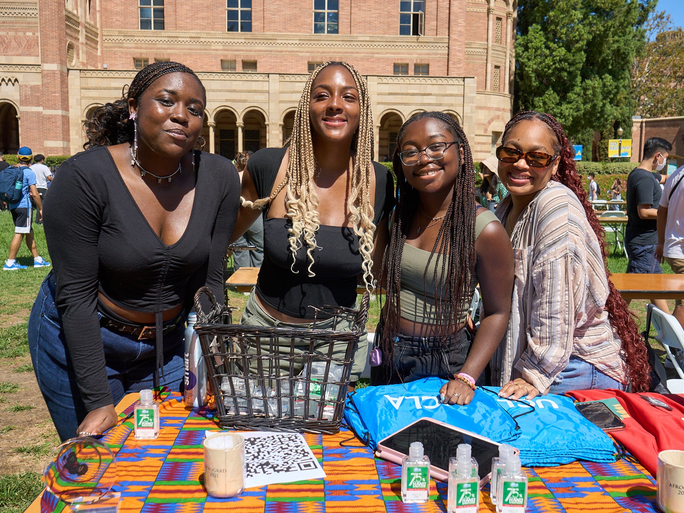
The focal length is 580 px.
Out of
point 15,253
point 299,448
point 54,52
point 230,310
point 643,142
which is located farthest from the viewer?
point 643,142

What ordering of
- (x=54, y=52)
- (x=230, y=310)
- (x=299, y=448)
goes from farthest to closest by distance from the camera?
(x=54, y=52)
(x=230, y=310)
(x=299, y=448)

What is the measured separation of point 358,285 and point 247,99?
97.7 feet

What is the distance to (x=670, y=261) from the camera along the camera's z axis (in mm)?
6233

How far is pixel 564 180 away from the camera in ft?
8.79

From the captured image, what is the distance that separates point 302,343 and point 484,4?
3831 cm

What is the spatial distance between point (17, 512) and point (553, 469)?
3.07m

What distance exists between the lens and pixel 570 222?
235 cm

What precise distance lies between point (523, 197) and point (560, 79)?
39138 mm

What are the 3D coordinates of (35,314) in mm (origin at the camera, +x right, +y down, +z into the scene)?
(-1227, 234, 2330)

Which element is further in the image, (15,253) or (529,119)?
(15,253)

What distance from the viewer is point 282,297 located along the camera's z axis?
8.48 ft

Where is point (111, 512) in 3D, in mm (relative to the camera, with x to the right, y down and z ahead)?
(-569, 631, 1434)

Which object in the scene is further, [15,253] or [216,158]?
[15,253]

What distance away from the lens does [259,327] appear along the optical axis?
5.67ft

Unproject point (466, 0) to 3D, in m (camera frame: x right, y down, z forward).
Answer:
(7.55, -15.52, 35.06)

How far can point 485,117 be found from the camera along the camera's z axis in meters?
34.7

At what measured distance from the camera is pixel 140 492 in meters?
1.56

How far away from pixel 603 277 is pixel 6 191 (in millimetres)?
10710

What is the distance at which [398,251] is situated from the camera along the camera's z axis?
2.47 m

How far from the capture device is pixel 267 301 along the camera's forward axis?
2624 millimetres

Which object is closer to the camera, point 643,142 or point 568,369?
point 568,369

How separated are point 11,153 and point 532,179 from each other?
41491 millimetres
